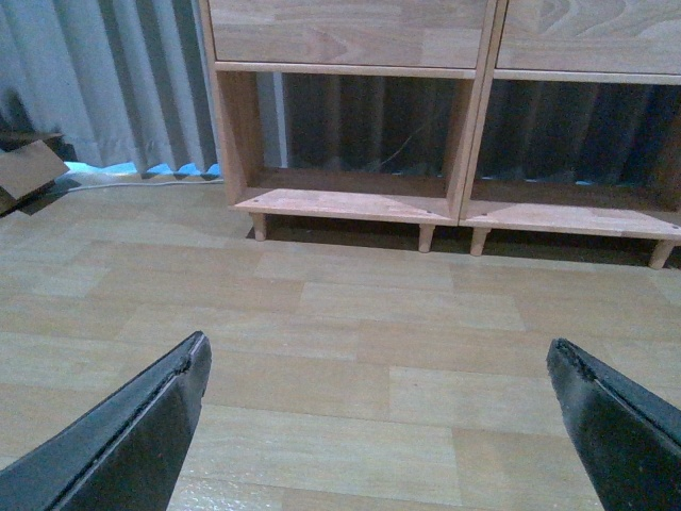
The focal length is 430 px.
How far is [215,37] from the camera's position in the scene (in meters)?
0.873

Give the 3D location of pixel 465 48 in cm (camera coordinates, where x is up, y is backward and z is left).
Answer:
(42.1, -83.2, -24.8)

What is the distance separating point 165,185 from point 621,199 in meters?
1.483

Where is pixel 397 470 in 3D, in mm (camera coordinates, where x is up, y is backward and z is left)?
(-307, -623, -85)

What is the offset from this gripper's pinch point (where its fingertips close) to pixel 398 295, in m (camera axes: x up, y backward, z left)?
(-0.057, -0.889, -0.127)

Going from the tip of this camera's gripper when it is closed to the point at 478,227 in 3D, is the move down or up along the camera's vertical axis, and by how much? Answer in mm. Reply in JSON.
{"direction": "up", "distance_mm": 110}

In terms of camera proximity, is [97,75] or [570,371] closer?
[570,371]

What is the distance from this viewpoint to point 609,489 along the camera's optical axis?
82 mm

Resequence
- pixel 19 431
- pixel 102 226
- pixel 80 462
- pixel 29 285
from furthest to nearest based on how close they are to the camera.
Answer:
pixel 102 226 > pixel 29 285 > pixel 19 431 > pixel 80 462

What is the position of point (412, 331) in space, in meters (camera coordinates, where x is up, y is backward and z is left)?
(-0.145, -0.884, -0.150)

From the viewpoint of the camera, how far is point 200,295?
38.51 inches

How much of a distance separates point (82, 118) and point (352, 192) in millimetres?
954

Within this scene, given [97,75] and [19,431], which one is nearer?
[19,431]

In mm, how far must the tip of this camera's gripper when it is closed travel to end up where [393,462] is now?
604

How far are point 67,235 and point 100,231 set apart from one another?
8.7 cm

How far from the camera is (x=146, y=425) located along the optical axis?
75 millimetres

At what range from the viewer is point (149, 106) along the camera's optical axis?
1.385 meters

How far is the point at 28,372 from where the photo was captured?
77.3 centimetres

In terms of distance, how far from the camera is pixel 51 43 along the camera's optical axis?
1.265 m

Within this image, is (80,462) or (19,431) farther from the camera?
(19,431)

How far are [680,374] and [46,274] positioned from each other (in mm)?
1396

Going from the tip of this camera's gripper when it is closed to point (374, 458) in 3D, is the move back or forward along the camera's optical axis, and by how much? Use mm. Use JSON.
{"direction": "forward", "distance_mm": 537}

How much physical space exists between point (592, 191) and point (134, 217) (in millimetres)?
1382

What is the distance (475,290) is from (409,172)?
488 mm

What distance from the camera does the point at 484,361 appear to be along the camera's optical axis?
0.811 metres

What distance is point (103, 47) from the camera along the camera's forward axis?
1.260 meters

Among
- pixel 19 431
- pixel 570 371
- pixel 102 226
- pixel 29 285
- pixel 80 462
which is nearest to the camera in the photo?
pixel 80 462
